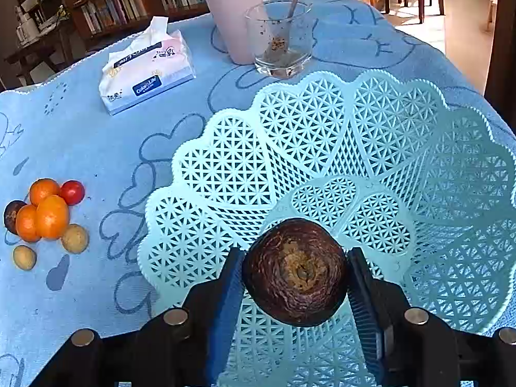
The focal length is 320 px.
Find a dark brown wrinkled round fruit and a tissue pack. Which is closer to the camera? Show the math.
Dark brown wrinkled round fruit: at (295, 267), depth ≈ 11.1 cm
Tissue pack: at (154, 63), depth ≈ 35.5 cm
Compare the depths: 11.1 < 35.5
Closer: dark brown wrinkled round fruit
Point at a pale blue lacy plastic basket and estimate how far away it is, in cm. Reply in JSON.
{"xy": [407, 177], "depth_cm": 21.0}
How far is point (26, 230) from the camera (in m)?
0.235
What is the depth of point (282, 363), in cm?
13.4
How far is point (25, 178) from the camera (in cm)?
32.3
